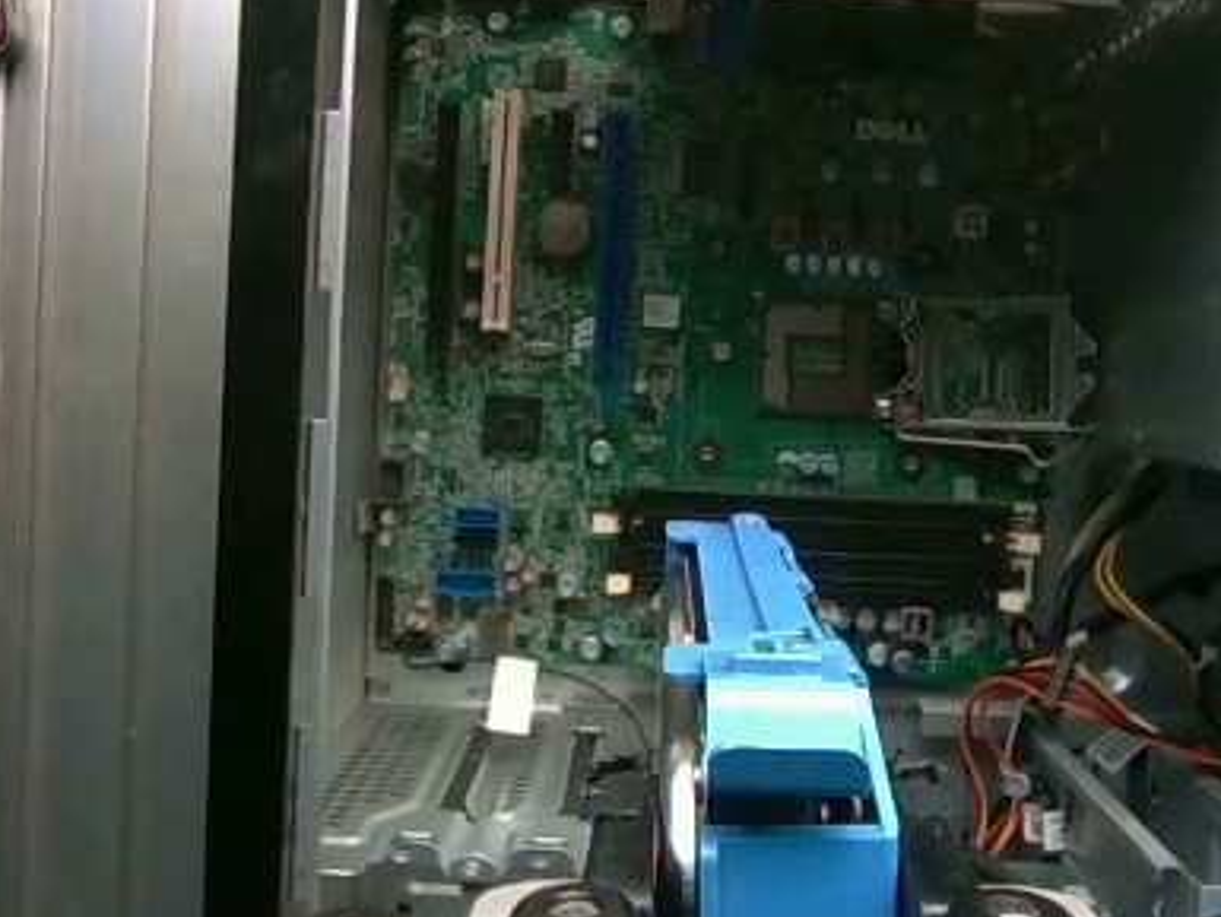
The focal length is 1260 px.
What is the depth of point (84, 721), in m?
0.479
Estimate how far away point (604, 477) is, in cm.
45.9
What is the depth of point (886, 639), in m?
0.456
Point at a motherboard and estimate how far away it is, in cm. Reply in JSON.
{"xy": [727, 261], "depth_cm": 45.8}
